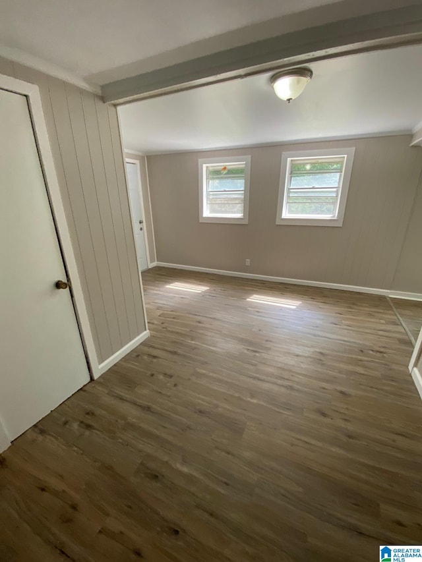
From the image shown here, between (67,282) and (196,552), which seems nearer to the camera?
(196,552)

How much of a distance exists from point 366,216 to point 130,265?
3522 mm

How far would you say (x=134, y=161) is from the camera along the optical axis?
4.43 metres

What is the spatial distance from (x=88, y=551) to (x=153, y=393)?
0.92 metres

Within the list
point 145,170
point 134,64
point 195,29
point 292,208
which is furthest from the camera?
point 145,170

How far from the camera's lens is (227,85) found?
172 cm

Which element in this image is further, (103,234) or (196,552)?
(103,234)

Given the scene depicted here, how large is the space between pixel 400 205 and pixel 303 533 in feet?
12.9

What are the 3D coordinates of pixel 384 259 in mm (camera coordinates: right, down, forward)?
(2712, -331, 3533)

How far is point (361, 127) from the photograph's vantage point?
287cm

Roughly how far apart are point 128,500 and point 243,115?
3282 mm

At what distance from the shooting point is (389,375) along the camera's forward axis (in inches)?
80.5

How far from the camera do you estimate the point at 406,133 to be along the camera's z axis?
302cm

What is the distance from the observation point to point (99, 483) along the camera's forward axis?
4.21ft

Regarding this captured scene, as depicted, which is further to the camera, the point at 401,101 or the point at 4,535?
the point at 401,101

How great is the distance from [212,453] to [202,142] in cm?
402

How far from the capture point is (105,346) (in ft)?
6.94

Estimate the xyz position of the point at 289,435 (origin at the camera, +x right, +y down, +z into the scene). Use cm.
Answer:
(54, 106, 154)

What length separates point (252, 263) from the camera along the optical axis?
14.6 feet

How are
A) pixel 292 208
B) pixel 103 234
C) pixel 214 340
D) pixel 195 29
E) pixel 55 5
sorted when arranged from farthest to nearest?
1. pixel 292 208
2. pixel 214 340
3. pixel 103 234
4. pixel 195 29
5. pixel 55 5

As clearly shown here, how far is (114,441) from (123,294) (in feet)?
3.95

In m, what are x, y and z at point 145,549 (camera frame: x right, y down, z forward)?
(-0.30, 1.23, 1.03)

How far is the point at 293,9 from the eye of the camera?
39.8 inches
